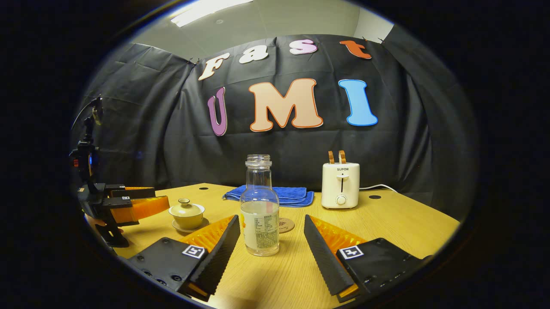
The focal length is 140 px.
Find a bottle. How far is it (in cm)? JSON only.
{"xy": [260, 210], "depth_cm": 16.7}
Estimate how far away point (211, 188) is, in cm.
72.8
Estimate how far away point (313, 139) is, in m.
0.625
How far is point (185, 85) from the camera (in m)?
0.948
